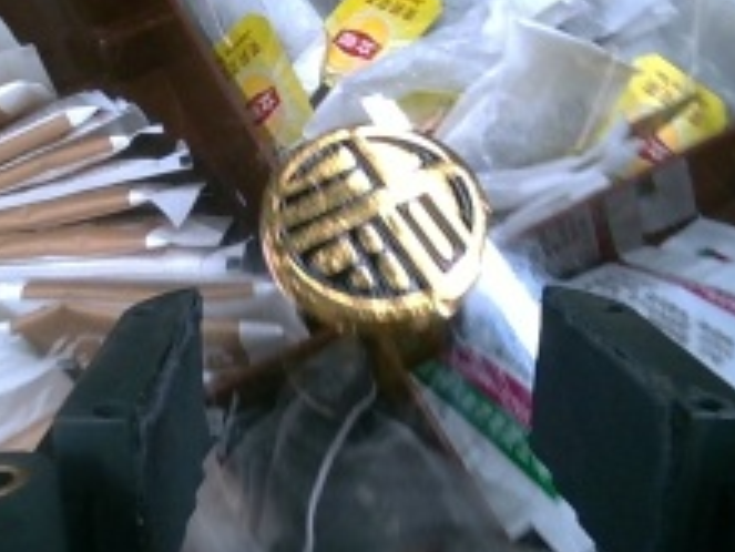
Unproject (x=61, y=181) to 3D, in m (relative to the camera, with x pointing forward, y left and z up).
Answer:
(0.156, 0.068, 0.021)

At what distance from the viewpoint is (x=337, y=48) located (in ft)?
0.56

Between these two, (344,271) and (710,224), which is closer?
(344,271)

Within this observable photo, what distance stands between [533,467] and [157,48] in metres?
0.15

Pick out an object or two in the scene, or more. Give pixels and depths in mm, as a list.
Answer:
- gold knob (374, 231): 113 mm

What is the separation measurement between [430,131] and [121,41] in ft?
0.32

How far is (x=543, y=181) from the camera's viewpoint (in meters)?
0.15

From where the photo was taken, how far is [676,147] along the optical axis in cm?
15.5

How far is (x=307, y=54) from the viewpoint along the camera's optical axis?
16.8 centimetres

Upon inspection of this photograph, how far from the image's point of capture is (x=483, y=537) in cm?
11.2

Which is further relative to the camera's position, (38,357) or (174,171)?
(174,171)

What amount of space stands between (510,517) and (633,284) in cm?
7.4

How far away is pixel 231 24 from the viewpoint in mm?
174

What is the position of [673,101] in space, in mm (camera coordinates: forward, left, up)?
(164, -66, 38)

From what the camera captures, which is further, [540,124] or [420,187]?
[540,124]

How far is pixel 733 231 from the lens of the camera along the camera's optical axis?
0.19 metres

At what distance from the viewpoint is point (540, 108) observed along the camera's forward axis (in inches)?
6.31

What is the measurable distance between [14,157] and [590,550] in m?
0.14
